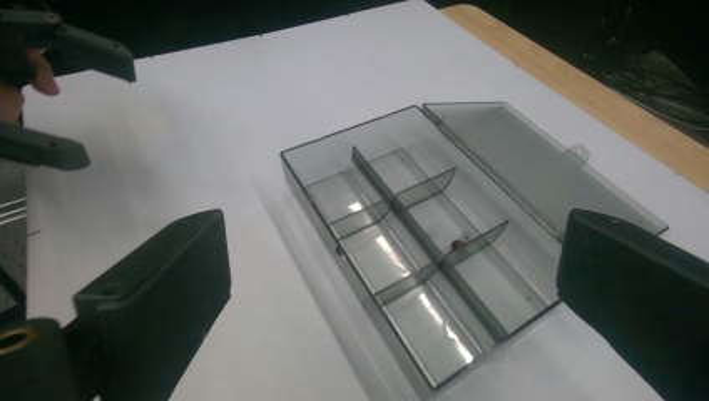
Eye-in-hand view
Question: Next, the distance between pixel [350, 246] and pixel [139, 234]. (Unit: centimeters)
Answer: 15.5

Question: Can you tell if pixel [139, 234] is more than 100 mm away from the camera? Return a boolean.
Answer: True

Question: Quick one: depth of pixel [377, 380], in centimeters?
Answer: 21.2

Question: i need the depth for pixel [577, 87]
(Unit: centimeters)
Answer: 43.6

